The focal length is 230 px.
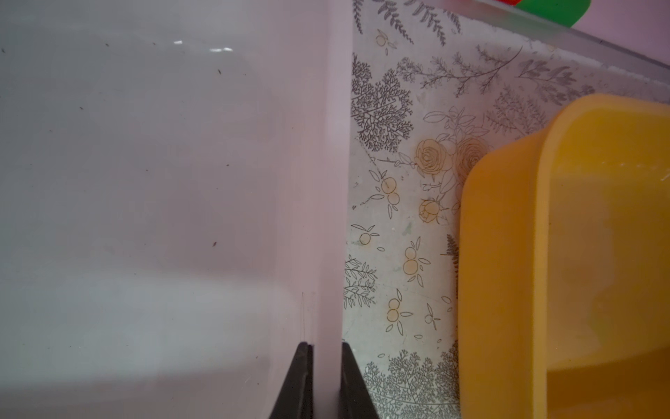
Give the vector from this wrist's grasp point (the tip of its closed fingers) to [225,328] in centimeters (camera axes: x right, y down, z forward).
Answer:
(-5.7, 0.9, 3.5)

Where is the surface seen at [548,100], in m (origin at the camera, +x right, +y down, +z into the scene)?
(0.197, -0.096, 0.208)

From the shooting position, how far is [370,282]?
0.549ft

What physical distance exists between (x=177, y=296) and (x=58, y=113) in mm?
104

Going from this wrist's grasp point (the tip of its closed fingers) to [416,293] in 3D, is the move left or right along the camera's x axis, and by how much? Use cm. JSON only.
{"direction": "right", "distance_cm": 6.6}

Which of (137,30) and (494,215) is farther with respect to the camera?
(494,215)

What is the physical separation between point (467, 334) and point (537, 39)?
0.802ft

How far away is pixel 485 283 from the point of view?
0.522 feet

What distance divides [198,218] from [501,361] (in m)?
0.199

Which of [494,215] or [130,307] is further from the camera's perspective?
[494,215]

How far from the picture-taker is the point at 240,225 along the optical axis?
132 millimetres

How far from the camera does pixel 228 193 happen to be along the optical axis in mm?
132

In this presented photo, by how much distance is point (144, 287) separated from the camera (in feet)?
0.403

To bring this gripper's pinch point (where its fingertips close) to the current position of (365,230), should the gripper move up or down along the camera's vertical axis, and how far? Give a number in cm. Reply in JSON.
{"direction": "up", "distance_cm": 4.0}

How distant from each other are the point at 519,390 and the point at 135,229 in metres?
0.230

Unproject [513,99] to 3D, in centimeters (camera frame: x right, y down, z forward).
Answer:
(15.9, -9.3, 20.0)

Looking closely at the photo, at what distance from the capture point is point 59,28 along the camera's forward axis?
0.117 m

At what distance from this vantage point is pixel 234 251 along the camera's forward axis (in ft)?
0.432

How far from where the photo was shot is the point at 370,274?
0.167 metres

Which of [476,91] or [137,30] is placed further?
[476,91]

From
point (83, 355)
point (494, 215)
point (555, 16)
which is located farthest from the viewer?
point (555, 16)

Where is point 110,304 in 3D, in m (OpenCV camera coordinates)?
(-0.111, 0.043, 0.119)

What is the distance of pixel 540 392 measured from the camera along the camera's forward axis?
0.129m

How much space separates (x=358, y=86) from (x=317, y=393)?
16.8 centimetres

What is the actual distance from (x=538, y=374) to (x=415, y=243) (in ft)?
0.305

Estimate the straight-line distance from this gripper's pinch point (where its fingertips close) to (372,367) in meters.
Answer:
0.094

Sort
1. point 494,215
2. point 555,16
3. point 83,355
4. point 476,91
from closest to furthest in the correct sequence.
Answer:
point 83,355
point 494,215
point 476,91
point 555,16
